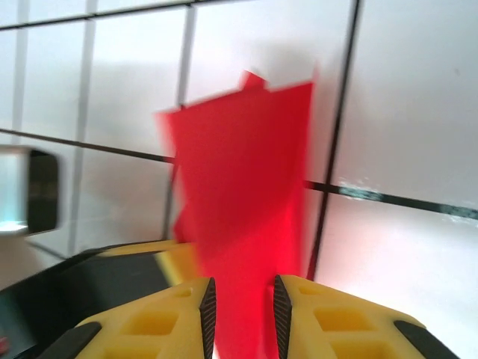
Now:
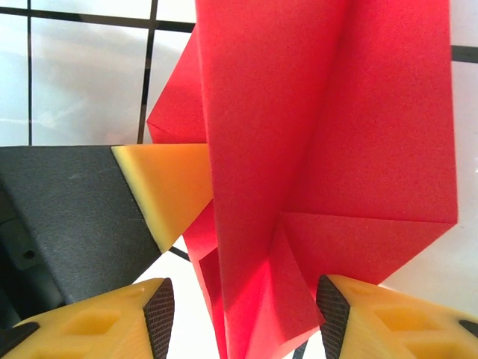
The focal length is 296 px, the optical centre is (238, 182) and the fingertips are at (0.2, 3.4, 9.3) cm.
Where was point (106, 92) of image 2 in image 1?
[140, 203]
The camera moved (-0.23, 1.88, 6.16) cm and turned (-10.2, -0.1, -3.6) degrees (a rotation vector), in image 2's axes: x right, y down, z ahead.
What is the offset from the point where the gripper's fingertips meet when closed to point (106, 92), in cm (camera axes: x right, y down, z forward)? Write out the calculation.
In image 1: (140, 203)
Lens distortion: small
Corrected for the turn = (140, 203) rotated by (10.2, 0.1, 3.6) degrees = (141, 144)
Disparity in y = 144 - 92 = 52 px
Pixels from centre = 144 - 182 = -38 px
Depth = (focal length * move down - pixels from centre * move ahead) / disparity = (296 * 1.88 - (-38) * 6.16) / 52 = (556.48 - (-234.08)) / 52 = 790.56 / 52 = 15.2 cm
Right of the camera = (x - centre x) * depth / focal length = (106 - 238) * 15.2 / 296 = -6.8 cm
Down from the camera = (y - centre y) * depth / focal length = (92 - 182) * 15.2 / 296 = -4.6 cm
From the fingertips = (right, down, depth) - fingertips = (-6.8, -4.6, 15.2) - (0.2, 3.4, 9.3) = (-7.0, -8.0, 5.9) cm
Between the fingers? no
